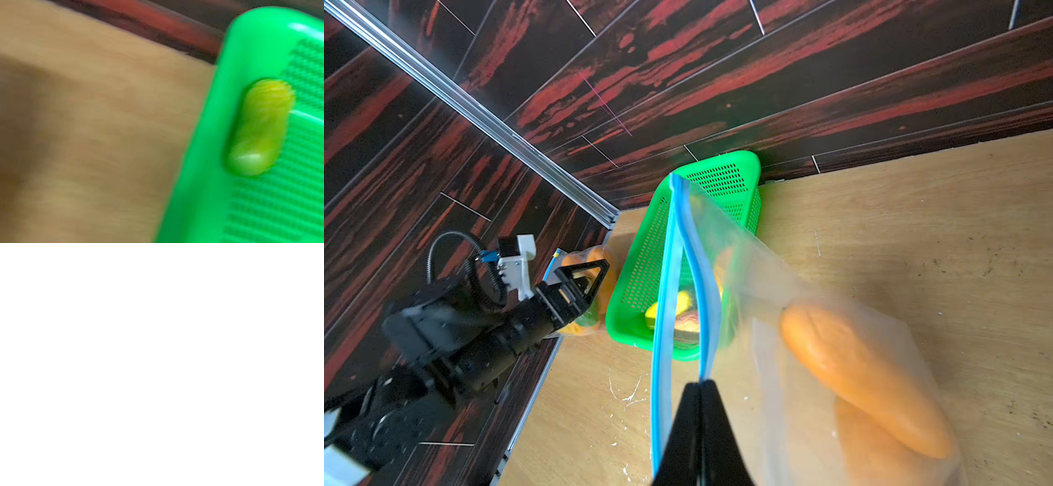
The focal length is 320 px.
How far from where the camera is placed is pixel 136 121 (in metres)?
0.330

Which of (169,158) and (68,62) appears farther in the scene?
(68,62)

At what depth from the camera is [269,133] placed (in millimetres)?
273

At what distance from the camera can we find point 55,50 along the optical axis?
377mm

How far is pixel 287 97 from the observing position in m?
0.298

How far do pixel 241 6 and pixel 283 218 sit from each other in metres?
0.196

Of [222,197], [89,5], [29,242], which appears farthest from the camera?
[89,5]

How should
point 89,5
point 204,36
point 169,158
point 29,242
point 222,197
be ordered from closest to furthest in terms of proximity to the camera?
1. point 29,242
2. point 222,197
3. point 169,158
4. point 204,36
5. point 89,5

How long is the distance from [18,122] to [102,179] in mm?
88

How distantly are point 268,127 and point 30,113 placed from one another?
0.704 feet

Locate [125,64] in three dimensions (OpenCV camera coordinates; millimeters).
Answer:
(-33, -54, 370)

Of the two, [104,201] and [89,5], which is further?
[89,5]

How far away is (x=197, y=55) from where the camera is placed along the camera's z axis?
0.379 m

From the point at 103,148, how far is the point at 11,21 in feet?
0.583

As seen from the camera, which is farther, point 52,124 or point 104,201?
point 52,124

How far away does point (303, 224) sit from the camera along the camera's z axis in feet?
0.896

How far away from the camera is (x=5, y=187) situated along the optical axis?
0.288m

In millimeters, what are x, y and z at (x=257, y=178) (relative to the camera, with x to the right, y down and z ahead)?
(95, 53, 299)

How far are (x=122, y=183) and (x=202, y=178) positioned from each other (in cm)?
11.2

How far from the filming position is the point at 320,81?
30.2 cm

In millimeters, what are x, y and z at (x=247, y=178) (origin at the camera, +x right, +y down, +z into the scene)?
(84, 52, 298)

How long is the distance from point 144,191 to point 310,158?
0.174 m

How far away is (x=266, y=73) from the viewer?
0.309 m
